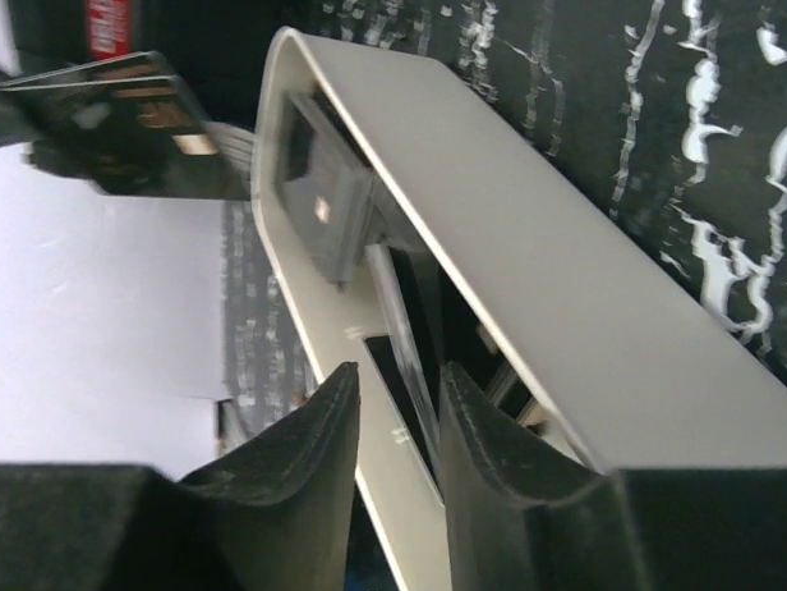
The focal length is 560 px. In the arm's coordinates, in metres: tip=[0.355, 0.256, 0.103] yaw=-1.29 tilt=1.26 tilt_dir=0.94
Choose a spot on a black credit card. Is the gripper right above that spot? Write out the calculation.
Black credit card: at (123, 124)
Where the gripper would land: (505, 364)
Offset right in the picture ≈ -0.082 m
Offset up in the picture ≈ 0.080 m
Picture right, in the arm's axes = (cos(yaw), sin(yaw)) = (cos(-1.29), sin(-1.29)) = (0.277, -0.961)
Picture up, in the arm's axes = (-sin(yaw), cos(yaw)) = (0.961, 0.277)
Move = offset right × picture right + offset up × picture up = -0.082 × (0.277, -0.961) + 0.080 × (0.961, 0.277) = (0.054, 0.101) m
New position = tip + move = (0.355, 0.256) + (0.054, 0.101) = (0.409, 0.357) m
Distance to move = √(0.054² + 0.101²) = 0.115 m
Lined up (within 0.02 m)? 0.115 ≥ 0.02, so no
